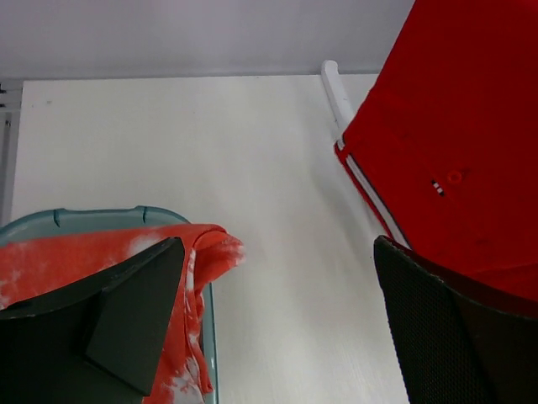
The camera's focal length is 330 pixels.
The fingertips would draw even with the blotched cloth at (76,257) after a forward move of 86mm.
Measured sideways from the fingers, the position of the blotched cloth at (76,257) is 201mm to the left.
